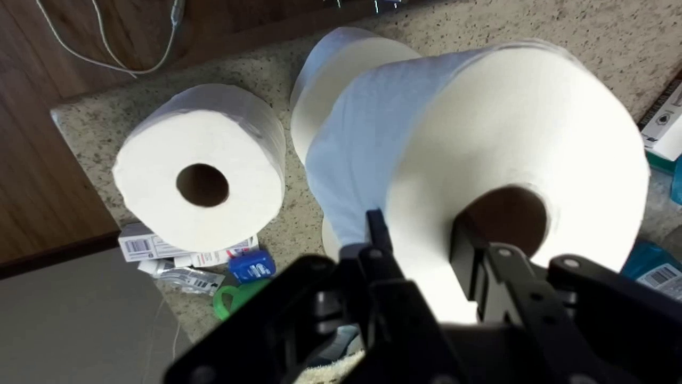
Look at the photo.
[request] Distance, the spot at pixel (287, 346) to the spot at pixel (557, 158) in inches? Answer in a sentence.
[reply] The spot at pixel (287, 346) and the spot at pixel (557, 158) are 5.0 inches apart.
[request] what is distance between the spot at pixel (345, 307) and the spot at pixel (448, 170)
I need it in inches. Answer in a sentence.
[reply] The Euclidean distance from the spot at pixel (345, 307) to the spot at pixel (448, 170) measures 2.7 inches.
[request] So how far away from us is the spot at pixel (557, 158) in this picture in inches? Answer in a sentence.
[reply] Measured from the camera, the spot at pixel (557, 158) is 6.1 inches away.
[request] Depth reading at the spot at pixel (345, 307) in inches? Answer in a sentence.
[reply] The spot at pixel (345, 307) has a depth from the camera of 4.7 inches.
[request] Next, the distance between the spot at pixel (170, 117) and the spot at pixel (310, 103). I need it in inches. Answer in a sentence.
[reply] A string stretched from the spot at pixel (170, 117) to the spot at pixel (310, 103) would measure 4.3 inches.
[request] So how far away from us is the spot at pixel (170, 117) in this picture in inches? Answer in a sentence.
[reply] Relative to the camera, the spot at pixel (170, 117) sits at a depth of 11.9 inches.
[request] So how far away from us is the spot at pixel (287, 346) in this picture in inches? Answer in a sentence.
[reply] In camera coordinates, the spot at pixel (287, 346) has a depth of 3.9 inches.
